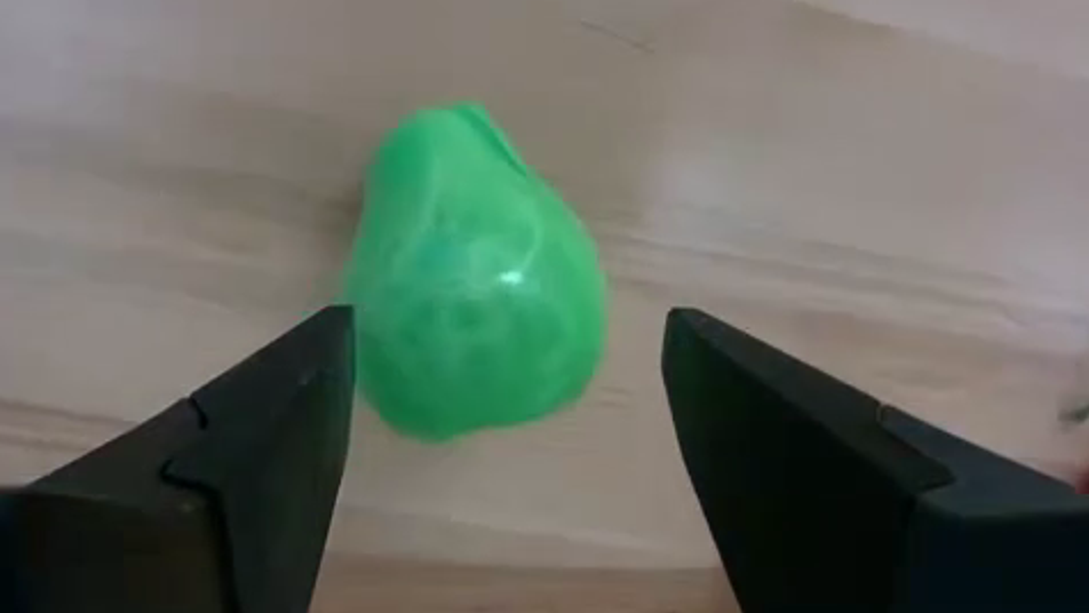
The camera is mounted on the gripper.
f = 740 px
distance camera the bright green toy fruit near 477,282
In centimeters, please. It's about 11.4 centimeters away.
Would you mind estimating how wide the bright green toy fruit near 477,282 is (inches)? That'd be about 1.7 inches.
